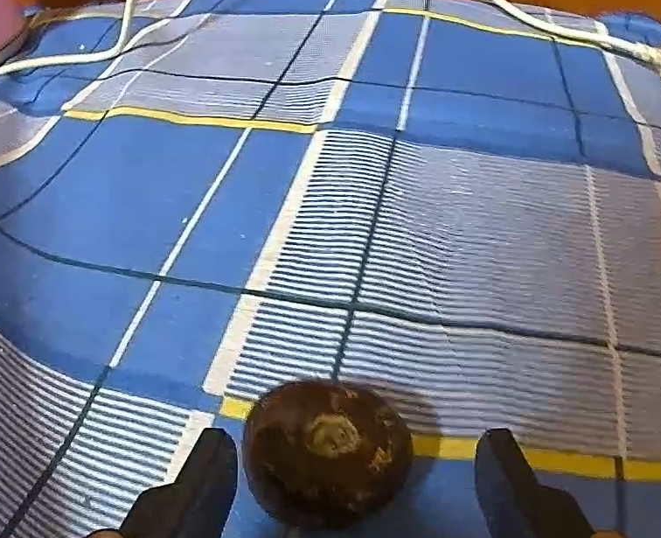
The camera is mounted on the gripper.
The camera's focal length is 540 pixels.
1. Could you estimate how far the spot at pixel (507,411) is from the camera?
approximately 15.5 centimeters
2. Could you estimate how far the blue checked cloth at pixel (455,227) is from the camera?
approximately 21.2 centimeters
3. Could you estimate how far the spot at pixel (29,66) is from the camera?
approximately 34.8 centimeters
4. Could you estimate how far the spot at pixel (226,243) is from the camera?
approximately 21.5 centimeters
5. Could you estimate how far the spot at pixel (389,126) is from the camera?
approximately 26.2 centimeters
